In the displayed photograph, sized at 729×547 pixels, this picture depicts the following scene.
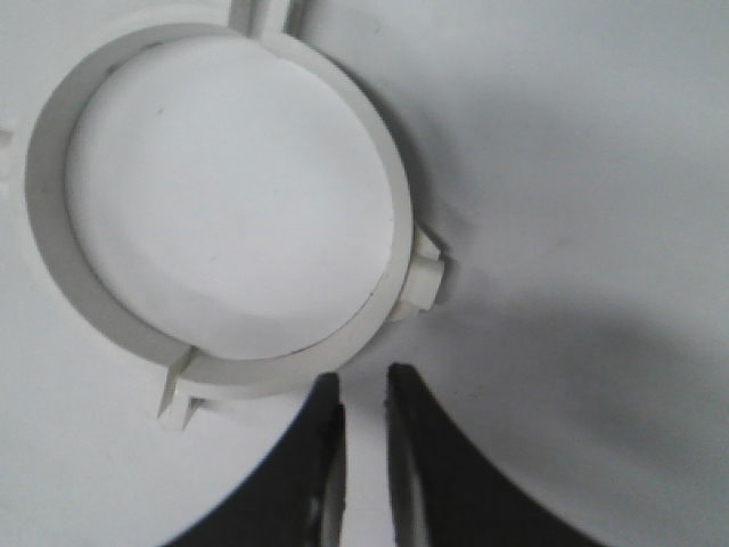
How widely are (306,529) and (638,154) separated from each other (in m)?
0.162

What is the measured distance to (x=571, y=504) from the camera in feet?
0.680

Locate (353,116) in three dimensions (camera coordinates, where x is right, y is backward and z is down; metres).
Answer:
(-0.002, -0.181, -0.046)

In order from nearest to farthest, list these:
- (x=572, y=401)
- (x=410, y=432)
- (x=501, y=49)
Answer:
(x=410, y=432) → (x=501, y=49) → (x=572, y=401)

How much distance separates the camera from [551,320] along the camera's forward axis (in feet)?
0.631

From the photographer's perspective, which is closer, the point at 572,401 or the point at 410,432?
the point at 410,432

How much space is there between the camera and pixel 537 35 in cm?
17.3

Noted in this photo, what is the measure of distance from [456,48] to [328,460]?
13.7 cm

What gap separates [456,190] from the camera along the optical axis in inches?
7.26

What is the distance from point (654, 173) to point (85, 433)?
0.220m

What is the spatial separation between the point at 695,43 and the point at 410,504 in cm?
16.3

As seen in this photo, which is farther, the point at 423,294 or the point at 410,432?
the point at 423,294

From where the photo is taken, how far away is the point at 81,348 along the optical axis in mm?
204

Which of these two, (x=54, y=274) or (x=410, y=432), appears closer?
(x=410, y=432)

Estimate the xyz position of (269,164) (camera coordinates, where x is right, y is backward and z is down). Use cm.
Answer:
(-3.0, -18.5, -3.1)

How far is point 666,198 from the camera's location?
0.596ft

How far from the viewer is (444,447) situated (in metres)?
0.083

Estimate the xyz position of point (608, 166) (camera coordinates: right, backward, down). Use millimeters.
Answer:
(79, -180, -30)

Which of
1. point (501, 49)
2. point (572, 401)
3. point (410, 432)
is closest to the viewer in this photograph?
point (410, 432)

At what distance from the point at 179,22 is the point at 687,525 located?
24.4 centimetres

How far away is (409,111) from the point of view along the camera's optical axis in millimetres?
180

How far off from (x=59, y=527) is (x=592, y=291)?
0.220 metres

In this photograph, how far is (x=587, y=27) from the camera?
0.564 ft
